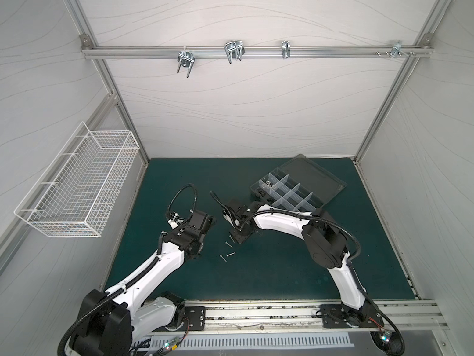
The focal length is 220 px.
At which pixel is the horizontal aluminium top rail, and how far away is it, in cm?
(224, 51), 69.1 cm
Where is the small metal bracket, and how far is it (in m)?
(286, 53), 0.803 m
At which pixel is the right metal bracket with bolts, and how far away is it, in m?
(397, 49), 0.786 m
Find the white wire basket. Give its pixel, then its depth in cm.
(78, 196), 69.7 cm
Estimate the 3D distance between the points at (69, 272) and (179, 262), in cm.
42.5
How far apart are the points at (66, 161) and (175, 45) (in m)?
0.541
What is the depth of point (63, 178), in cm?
66.0
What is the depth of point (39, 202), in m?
0.579
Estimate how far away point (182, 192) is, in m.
0.725
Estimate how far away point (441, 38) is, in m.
0.774
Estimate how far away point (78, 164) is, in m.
0.727
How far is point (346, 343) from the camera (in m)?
0.712
